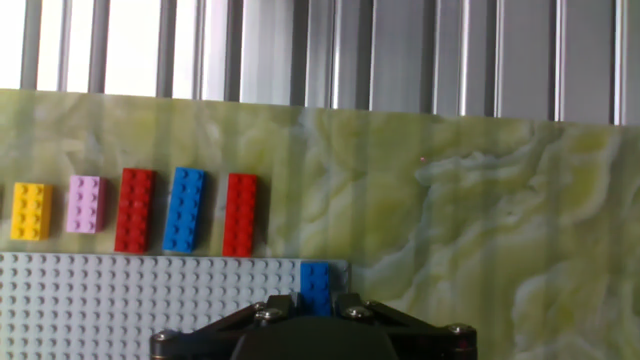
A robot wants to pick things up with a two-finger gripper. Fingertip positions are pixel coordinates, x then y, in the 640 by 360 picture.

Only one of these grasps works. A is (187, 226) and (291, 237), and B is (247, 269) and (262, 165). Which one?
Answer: B

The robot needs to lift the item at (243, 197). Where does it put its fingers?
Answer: [[232, 283], [244, 146]]

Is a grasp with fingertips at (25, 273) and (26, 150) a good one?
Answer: Yes

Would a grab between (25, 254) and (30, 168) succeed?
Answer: Yes

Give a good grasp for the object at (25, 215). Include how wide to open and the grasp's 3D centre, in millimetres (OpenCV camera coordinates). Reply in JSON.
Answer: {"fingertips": [[21, 250], [43, 172]], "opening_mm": 46, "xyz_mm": [-166, 20, 260]}

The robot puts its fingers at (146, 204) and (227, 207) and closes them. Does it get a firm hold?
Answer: No

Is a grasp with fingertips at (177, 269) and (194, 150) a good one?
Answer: Yes

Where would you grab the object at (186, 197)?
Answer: [[174, 266], [197, 155]]

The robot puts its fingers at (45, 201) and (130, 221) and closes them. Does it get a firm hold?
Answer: No

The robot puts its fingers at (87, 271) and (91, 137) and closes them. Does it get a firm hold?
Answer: Yes

